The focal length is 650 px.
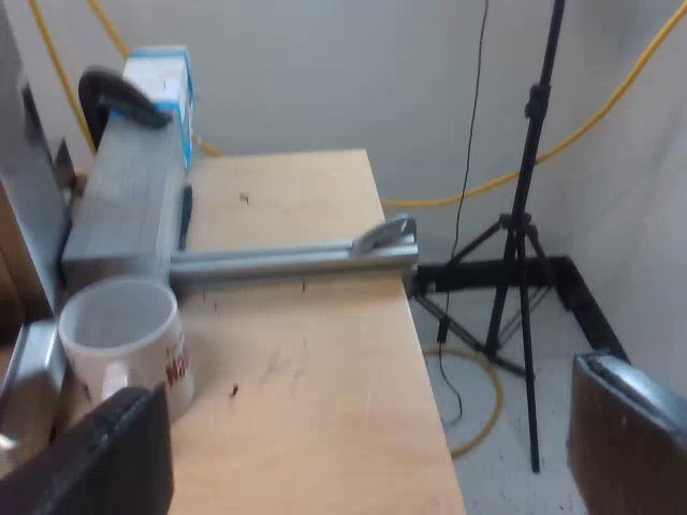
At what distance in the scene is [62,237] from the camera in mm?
563

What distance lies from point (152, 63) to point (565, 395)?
107.6cm

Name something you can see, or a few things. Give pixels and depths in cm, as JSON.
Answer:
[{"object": "black clamp", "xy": [117, 94], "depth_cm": 74.1}, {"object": "blue-and-white box", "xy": [161, 81], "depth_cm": 84.3}, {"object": "black tripod stand", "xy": [525, 225], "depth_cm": 126.8}, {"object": "grey block", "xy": [117, 204], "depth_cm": 60.9}, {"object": "metal rail", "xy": [289, 258], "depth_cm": 62.6}]

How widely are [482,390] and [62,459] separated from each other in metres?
1.43

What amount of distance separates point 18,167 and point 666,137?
114.0 cm

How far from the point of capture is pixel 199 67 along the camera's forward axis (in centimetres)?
129.3

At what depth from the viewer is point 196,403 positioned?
1.718 ft

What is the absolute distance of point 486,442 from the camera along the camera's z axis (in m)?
1.35

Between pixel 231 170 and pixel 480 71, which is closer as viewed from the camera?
pixel 231 170

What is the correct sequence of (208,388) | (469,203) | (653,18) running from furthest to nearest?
(469,203), (653,18), (208,388)

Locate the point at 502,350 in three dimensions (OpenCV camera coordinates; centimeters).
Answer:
(34.9, 18.9, 153.4)

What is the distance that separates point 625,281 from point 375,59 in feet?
2.34

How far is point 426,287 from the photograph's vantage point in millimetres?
1724

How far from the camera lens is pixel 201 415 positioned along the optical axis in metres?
0.52

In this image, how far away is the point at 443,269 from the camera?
1695mm

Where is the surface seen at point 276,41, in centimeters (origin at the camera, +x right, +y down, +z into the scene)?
(-14.9, -44.4, 128.0)

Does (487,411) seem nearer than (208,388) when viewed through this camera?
No

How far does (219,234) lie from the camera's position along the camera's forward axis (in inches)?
27.63
